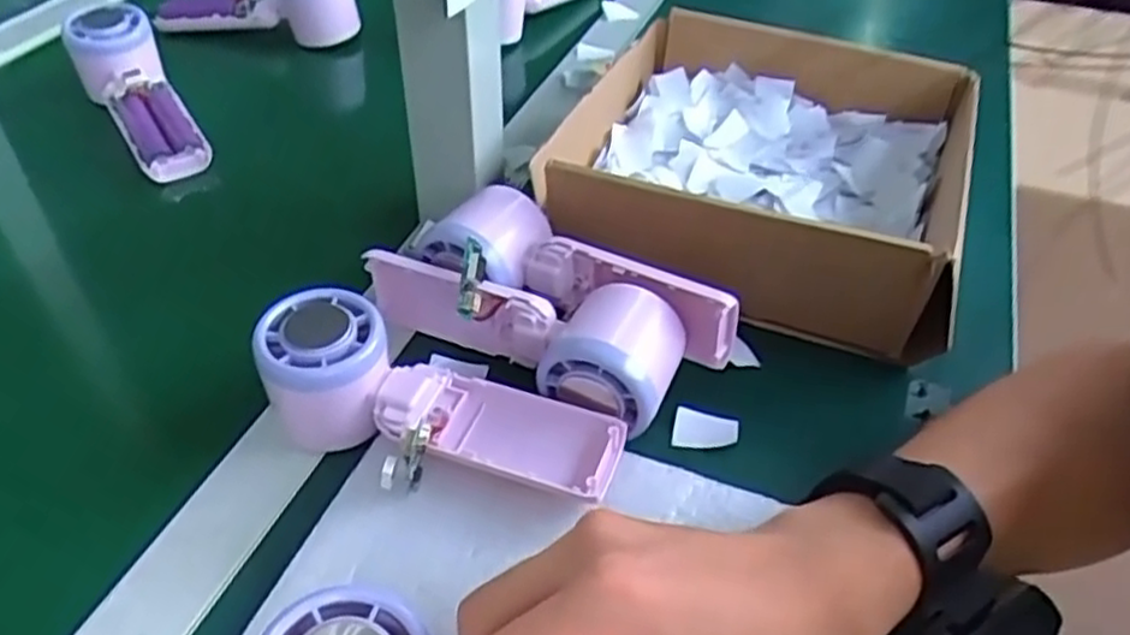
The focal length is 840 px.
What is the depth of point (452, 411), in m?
0.344
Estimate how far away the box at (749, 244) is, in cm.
51.2
